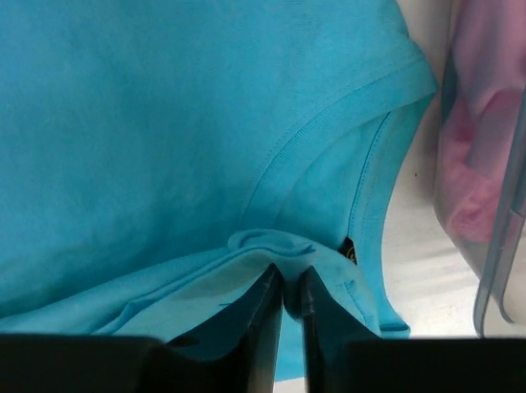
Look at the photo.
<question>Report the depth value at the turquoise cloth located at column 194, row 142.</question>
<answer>Approximately 0.167 meters.</answer>
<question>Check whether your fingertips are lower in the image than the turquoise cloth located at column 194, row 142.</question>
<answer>Yes.</answer>
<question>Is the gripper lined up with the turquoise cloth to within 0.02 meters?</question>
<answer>No.</answer>
